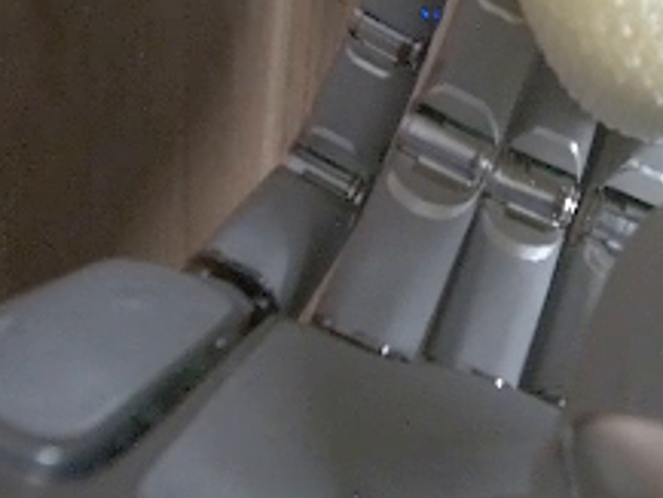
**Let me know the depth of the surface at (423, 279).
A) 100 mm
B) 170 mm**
A) 100 mm

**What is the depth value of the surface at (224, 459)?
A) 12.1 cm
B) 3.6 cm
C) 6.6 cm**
C) 6.6 cm

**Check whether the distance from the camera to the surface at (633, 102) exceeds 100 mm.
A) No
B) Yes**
A) No

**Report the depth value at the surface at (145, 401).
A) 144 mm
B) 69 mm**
B) 69 mm

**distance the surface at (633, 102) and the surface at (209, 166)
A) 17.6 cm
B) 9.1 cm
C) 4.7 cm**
A) 17.6 cm

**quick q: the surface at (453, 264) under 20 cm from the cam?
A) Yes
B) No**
A) Yes

